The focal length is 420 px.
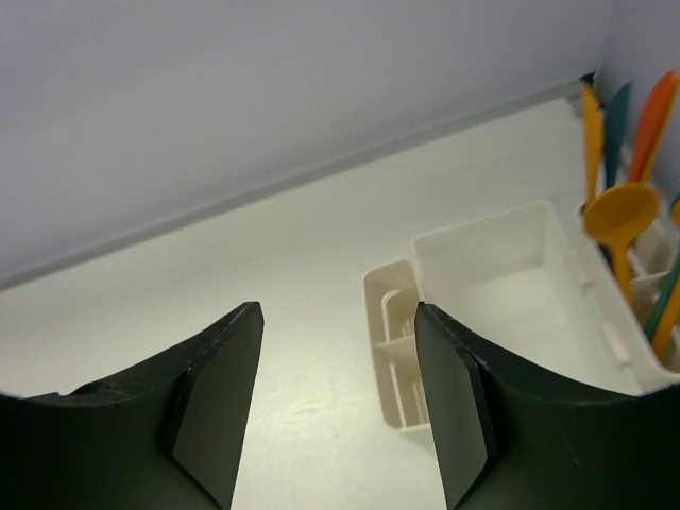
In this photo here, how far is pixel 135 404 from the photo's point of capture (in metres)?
0.061

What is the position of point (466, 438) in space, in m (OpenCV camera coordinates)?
(0.028, 0.040, 0.089)

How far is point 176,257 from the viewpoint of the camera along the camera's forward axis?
59.9cm

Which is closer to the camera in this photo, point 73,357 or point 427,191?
point 427,191

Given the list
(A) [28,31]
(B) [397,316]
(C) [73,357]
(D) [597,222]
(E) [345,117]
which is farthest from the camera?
(C) [73,357]

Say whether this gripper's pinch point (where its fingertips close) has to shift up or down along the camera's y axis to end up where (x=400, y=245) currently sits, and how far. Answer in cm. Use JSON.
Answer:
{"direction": "up", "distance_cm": 2.9}

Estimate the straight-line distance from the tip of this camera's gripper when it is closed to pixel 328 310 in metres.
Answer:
0.332

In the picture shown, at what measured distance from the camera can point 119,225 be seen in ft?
2.166

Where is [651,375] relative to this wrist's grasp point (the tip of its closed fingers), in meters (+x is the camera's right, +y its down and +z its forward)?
(0.182, 0.050, 0.090)

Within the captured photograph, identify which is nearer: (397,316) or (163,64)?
(397,316)

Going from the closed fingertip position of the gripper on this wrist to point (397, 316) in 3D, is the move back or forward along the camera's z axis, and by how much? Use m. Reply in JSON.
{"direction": "forward", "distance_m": 0.186}

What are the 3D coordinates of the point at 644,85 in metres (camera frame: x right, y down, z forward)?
(0.333, -0.182, 0.447)

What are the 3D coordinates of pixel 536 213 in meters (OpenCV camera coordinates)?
(0.170, -0.034, 0.355)

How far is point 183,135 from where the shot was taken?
0.532m

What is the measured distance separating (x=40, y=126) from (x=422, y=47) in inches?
18.07

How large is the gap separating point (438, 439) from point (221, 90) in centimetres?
47.1

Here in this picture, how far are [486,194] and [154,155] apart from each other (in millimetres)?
424

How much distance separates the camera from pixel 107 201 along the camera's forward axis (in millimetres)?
613

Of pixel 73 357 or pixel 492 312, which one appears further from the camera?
pixel 73 357

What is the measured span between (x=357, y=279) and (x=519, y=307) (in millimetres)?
174

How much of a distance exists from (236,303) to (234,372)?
0.426m

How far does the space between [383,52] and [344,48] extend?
4.5 centimetres

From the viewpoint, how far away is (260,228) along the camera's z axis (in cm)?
57.1

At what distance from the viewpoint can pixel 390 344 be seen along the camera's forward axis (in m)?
0.303

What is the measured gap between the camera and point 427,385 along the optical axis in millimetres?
129

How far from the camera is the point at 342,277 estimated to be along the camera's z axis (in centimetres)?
49.2

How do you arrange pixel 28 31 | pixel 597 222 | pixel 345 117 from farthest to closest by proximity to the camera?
pixel 345 117
pixel 28 31
pixel 597 222
